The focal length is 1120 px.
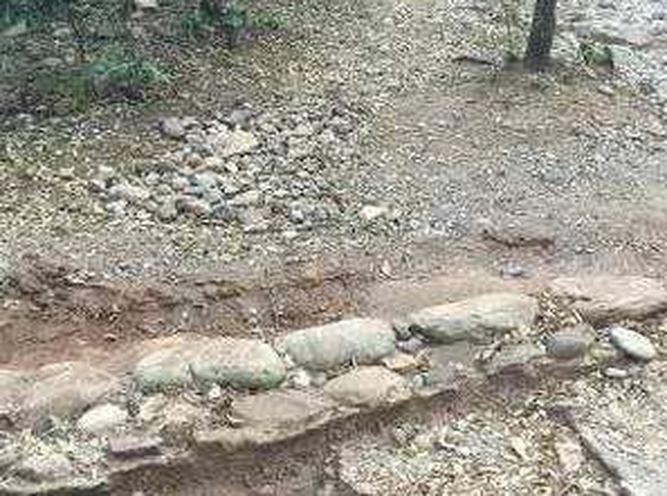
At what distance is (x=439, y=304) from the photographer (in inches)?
172

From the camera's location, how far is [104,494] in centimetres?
352

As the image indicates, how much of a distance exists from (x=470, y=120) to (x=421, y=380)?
228 centimetres

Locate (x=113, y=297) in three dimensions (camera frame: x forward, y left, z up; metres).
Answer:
(4.46, 0.86, -0.20)

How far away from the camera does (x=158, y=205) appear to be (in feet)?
16.4

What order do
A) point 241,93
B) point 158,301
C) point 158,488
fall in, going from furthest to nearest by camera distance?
point 241,93, point 158,301, point 158,488

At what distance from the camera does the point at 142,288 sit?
451 cm

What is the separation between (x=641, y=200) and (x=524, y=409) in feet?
5.57

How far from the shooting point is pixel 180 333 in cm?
436

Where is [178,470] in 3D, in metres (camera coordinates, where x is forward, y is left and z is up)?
(3.59, 0.49, -0.71)

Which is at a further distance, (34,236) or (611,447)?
(34,236)

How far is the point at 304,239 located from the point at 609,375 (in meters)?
1.53

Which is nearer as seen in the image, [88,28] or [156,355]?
[156,355]

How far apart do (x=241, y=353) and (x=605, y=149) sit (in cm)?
253

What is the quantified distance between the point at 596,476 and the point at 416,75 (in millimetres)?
3315

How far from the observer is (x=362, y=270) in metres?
4.70

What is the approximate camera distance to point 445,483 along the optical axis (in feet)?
11.7

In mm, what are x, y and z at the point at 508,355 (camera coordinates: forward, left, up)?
(3987, -632, -389)

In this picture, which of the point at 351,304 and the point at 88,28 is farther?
the point at 88,28

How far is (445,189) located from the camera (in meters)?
5.24

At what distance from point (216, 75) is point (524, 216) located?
6.42ft

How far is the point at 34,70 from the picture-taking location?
5856 millimetres

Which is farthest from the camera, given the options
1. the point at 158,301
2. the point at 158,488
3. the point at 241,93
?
the point at 241,93
